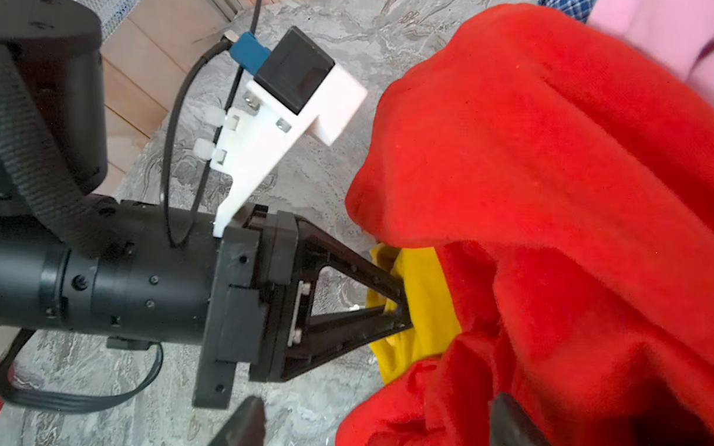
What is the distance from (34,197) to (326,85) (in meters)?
0.103

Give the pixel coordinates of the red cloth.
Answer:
(600,211)

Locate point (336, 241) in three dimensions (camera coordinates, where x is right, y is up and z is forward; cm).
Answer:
(-0.9, -0.7, 17.8)

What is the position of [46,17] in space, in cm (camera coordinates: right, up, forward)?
(-9.6, 6.0, 12.3)

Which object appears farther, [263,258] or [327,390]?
[327,390]

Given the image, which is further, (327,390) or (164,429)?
(164,429)

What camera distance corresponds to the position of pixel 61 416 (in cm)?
42.4

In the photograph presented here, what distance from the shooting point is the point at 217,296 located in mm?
146

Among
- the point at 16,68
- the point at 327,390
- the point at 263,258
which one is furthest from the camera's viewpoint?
the point at 327,390

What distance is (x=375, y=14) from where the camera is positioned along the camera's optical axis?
0.469 metres

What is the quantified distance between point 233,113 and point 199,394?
102mm

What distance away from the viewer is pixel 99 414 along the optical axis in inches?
15.62

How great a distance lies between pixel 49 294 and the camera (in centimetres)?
15.4

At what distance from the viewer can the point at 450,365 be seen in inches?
6.22

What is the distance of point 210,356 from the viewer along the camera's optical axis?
0.479 ft

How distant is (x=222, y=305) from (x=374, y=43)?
377 millimetres

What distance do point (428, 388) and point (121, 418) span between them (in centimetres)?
33.1

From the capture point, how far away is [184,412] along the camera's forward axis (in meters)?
0.346
